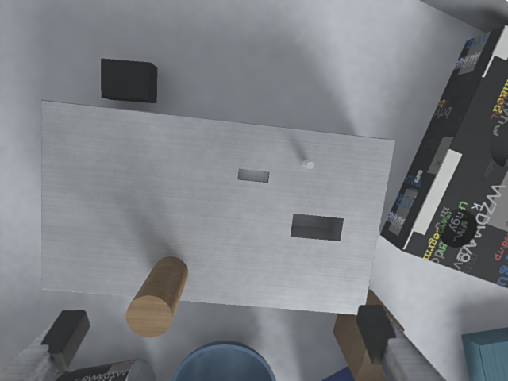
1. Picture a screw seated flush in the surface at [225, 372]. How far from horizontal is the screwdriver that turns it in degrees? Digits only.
90
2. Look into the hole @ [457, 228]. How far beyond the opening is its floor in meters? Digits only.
0.011
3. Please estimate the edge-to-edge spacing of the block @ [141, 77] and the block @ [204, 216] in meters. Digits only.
0.007
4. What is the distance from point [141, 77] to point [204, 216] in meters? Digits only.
0.107
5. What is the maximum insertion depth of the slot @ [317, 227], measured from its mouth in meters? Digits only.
0.027
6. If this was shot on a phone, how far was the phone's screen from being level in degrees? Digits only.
10
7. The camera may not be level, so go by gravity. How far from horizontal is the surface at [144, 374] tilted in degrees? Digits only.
90
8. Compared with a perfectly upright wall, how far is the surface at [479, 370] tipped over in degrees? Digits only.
0
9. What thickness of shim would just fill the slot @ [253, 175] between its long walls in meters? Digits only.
0.007
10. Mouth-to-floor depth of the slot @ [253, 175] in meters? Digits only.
0.004
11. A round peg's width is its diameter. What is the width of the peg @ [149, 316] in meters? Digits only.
0.022
